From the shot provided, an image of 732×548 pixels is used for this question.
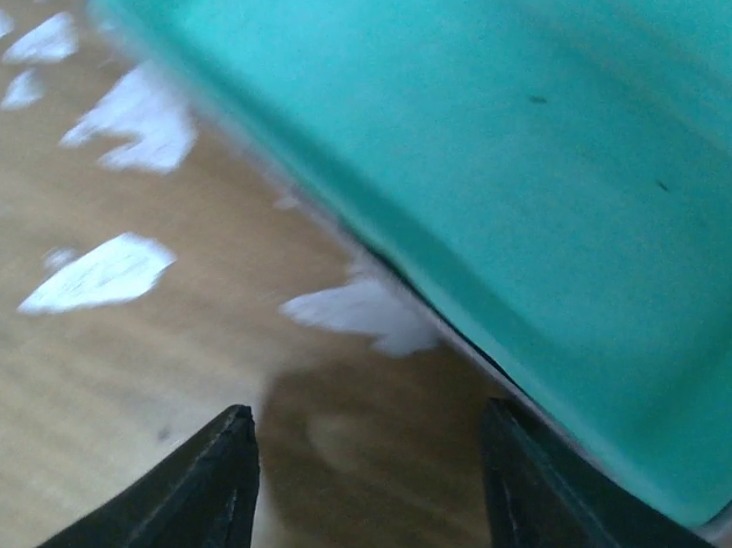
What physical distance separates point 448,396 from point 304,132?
0.068m

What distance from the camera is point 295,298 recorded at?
10.4 cm

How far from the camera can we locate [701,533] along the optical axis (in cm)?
8.9

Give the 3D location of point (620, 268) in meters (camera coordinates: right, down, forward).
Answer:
(0.055, -0.001, 0.098)

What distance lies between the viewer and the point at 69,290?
0.358ft

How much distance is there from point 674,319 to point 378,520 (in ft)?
0.251

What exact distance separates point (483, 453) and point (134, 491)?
67mm

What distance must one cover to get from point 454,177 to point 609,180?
0.034 metres

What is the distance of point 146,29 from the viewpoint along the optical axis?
0.114 metres

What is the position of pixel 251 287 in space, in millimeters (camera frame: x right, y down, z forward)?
(-26, 3, 105)

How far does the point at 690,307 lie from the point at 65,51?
0.161 meters

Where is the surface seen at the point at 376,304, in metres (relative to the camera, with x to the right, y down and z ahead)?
(0.002, 0.007, 0.102)

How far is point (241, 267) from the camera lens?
10.6 centimetres

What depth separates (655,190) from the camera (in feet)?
0.324

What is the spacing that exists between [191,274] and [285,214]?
0.026 m

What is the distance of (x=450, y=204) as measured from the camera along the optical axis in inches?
4.03

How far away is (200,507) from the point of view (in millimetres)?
71

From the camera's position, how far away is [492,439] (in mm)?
94
